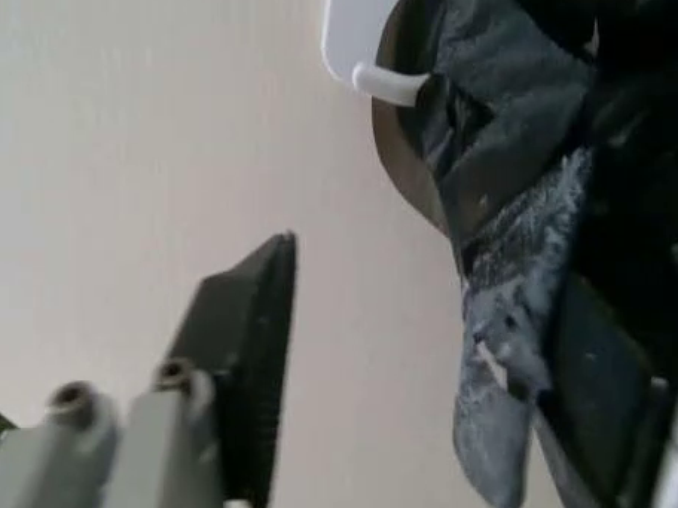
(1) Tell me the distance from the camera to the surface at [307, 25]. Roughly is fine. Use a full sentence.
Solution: The camera sees the surface at [307, 25] at a depth of 0.18 m.
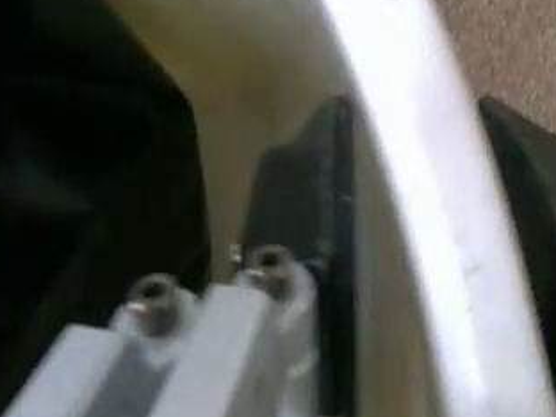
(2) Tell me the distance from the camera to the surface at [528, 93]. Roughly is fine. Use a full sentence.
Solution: The camera sees the surface at [528, 93] at a depth of 0.30 m.
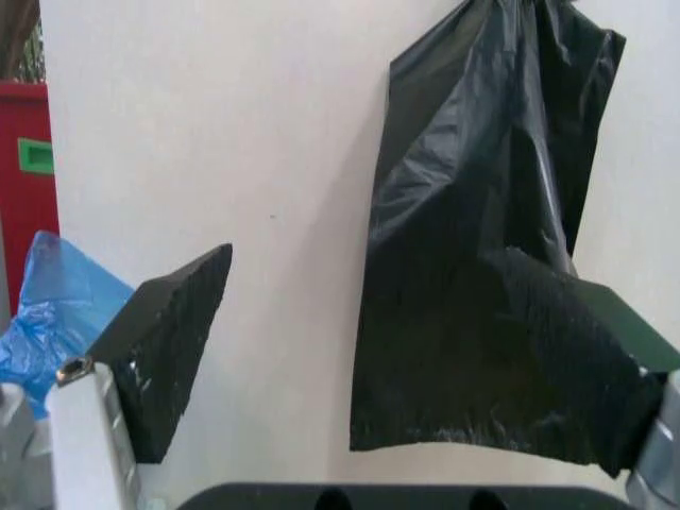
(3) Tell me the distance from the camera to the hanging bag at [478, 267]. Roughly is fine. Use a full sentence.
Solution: The camera sees the hanging bag at [478, 267] at a depth of 0.38 m.
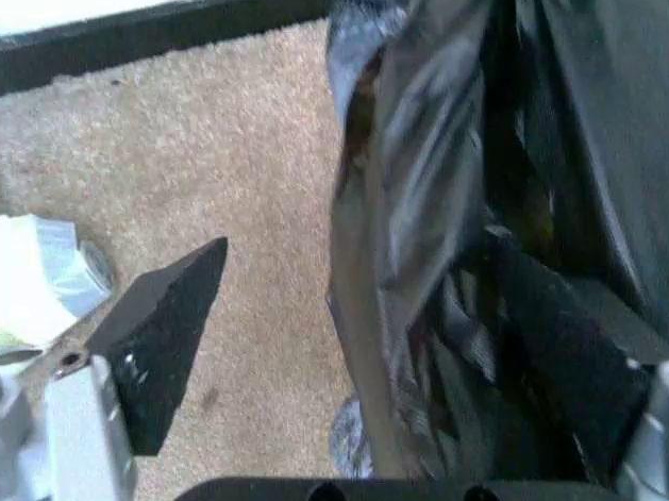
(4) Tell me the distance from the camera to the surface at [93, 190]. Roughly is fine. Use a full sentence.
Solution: The camera sees the surface at [93, 190] at a depth of 0.37 m.
